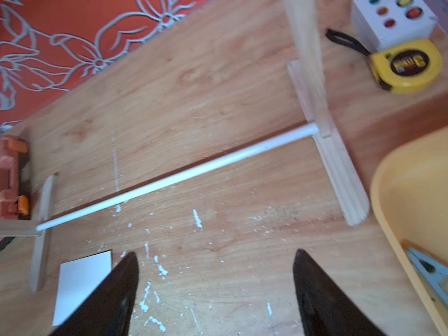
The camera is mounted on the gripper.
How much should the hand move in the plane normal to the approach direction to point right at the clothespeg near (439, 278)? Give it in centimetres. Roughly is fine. 20 cm right; 10 cm down.
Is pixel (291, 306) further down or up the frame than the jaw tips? Down.
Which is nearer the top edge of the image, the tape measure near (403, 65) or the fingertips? The tape measure near (403, 65).
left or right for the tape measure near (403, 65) Right.
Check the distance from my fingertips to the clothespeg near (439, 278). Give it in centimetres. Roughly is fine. 23 cm.
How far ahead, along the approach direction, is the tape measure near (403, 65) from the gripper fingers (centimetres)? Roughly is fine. 20 cm.
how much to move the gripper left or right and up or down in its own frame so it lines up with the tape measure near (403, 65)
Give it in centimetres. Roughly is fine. 21 cm right; 5 cm up.
